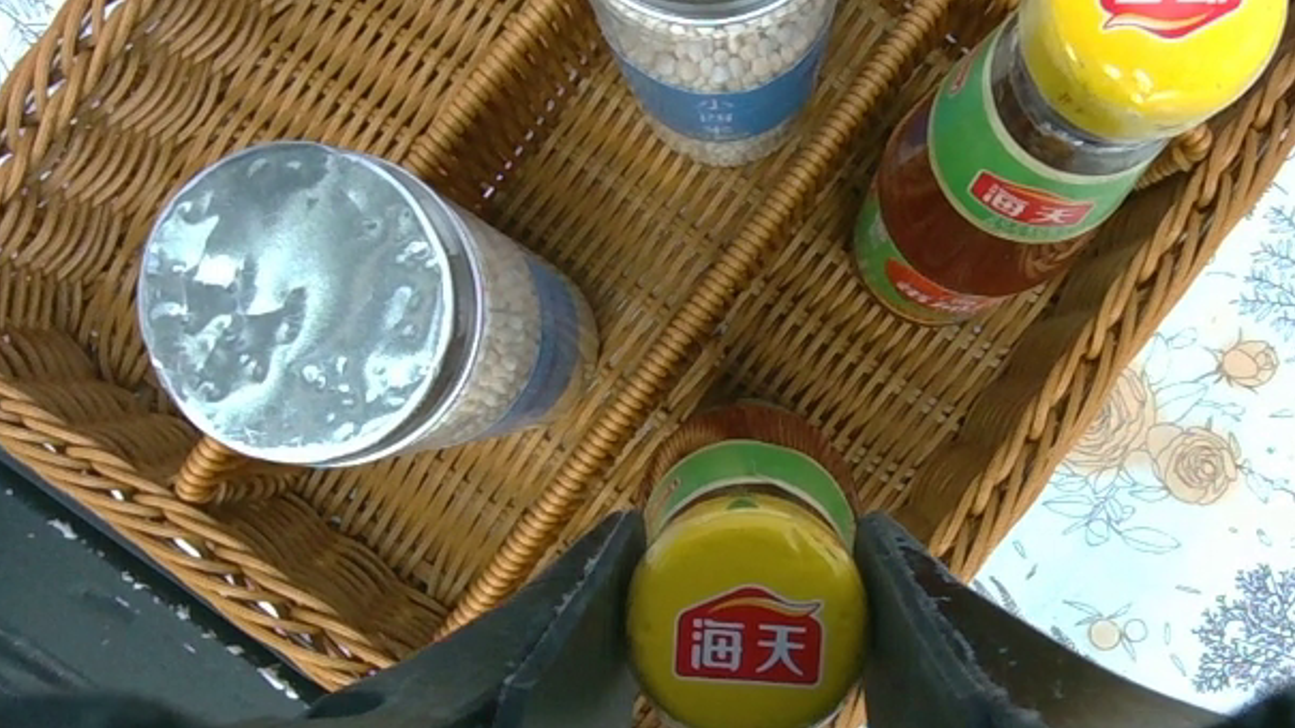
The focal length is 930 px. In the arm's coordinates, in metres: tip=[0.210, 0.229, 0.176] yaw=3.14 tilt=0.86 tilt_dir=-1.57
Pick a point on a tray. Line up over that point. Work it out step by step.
Tray: pixel (360, 18)
Going straight down, the gripper lands at: (746, 526)
Offset right in the picture ≈ -0.130 m
Offset up in the picture ≈ 0.148 m
Picture right, in the arm's axes = (cos(yaw), sin(yaw)) = (cos(3.14), sin(3.14)) = (-1.000, 0.002)
Picture up, in the arm's axes = (-sin(yaw), cos(yaw)) = (-0.002, -1.000)
Move = offset right × picture right + offset up × picture up = -0.130 × (-1.000, 0.002) + 0.148 × (-0.002, -1.000) = (0.130, -0.148) m
New position = tip + move = (0.210, 0.229) + (0.130, -0.148) = (0.340, 0.081) m
Length of the move = √(0.130² + (-0.148)²) = 0.197 m
Lined up already (within 0.02 m)? 0.197 ≥ 0.02, so no
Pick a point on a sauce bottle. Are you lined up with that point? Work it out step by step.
Sauce bottle: pixel (1137, 39)
Going straight down, the gripper lands at: (746, 526)
Offset right in the picture ≈ 0.052 m
Offset up in the picture ≈ 0.066 m
Picture right, in the arm's axes = (cos(yaw), sin(yaw)) = (cos(3.14), sin(3.14)) = (-1.000, 0.002)
Picture up, in the arm's axes = (-sin(yaw), cos(yaw)) = (-0.002, -1.000)
Move = offset right × picture right + offset up × picture up = 0.052 × (-1.000, 0.002) + 0.066 × (-0.002, -1.000) = (-0.052, -0.066) m
New position = tip + move = (0.210, 0.229) + (-0.052, -0.066) = (0.158, 0.163) m
Length of the move = √((-0.052)² + (-0.066)²) = 0.084 m
Lined up (within 0.02 m)? 0.084 ≥ 0.02, so no
